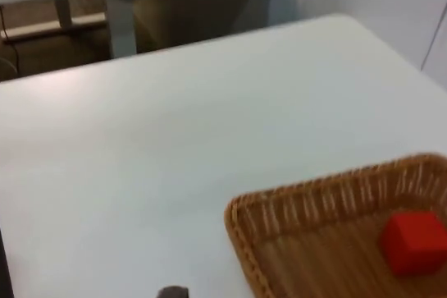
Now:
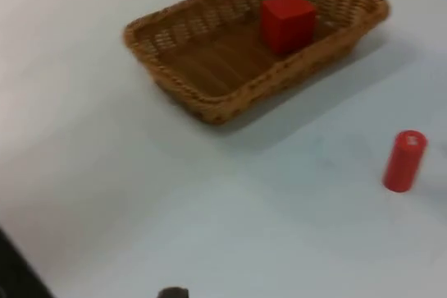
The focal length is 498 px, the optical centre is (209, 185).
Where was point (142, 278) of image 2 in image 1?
out of view
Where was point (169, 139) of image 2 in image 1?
out of view
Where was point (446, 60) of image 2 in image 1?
out of view
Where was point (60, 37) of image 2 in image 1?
[163, 163]
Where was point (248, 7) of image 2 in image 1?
[372, 197]
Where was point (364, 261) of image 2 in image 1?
out of view
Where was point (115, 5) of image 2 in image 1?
[229, 137]
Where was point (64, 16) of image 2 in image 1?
[174, 136]
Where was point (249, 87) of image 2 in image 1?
out of view
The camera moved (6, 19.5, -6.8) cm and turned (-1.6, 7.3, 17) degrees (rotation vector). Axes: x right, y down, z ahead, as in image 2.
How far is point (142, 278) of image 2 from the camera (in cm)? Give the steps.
Match in image 1: out of view, so can't triangulate
Depth by eye: about 44.6 cm
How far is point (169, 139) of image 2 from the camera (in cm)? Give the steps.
Match in image 1: out of view, so can't triangulate
Depth by eye: about 56.6 cm
